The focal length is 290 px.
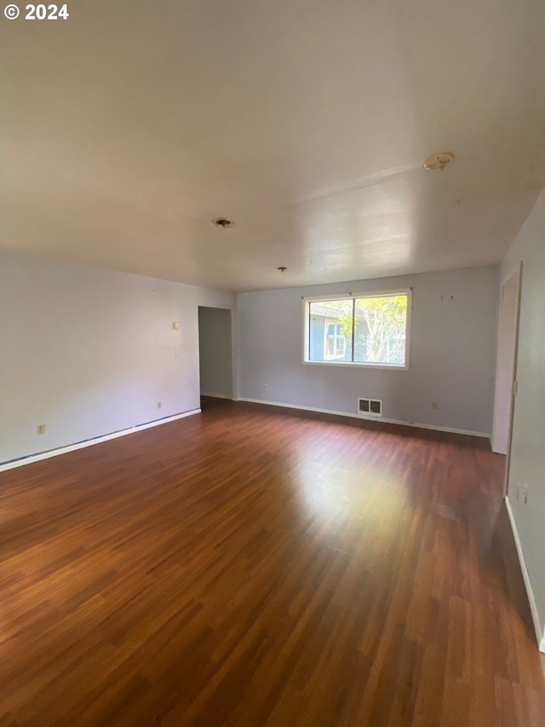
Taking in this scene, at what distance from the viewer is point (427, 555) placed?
2.01 metres

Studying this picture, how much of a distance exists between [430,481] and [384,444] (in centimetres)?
106

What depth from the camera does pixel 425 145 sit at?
4.72 feet

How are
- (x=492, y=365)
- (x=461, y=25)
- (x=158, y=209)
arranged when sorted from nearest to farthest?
(x=461, y=25)
(x=158, y=209)
(x=492, y=365)

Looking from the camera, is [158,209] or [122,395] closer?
[158,209]

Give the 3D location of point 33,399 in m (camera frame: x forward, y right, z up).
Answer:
(3.52, -2.86, -0.43)

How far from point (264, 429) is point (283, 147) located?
13.1ft

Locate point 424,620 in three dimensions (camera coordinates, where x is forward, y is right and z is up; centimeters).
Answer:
(154, 80, -135)

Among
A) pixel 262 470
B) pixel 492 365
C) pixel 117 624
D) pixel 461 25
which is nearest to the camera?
pixel 461 25

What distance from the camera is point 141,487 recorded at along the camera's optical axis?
9.68 ft

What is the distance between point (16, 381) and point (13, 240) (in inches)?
60.6

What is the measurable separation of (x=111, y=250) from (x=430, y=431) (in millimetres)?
4982

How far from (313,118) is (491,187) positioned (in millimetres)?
1337

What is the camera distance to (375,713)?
1.15 metres

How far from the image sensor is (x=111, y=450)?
3.92 metres

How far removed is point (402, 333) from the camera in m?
4.88

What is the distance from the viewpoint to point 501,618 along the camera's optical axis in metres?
1.56

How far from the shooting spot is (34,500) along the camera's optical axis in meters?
2.70

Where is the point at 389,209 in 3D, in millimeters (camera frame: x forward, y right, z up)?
(2188, 870, 1146)

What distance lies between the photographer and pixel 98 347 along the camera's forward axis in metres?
4.16

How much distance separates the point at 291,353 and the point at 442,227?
370 cm

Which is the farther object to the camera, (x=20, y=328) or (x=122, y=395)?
(x=122, y=395)

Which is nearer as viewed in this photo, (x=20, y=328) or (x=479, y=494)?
(x=479, y=494)
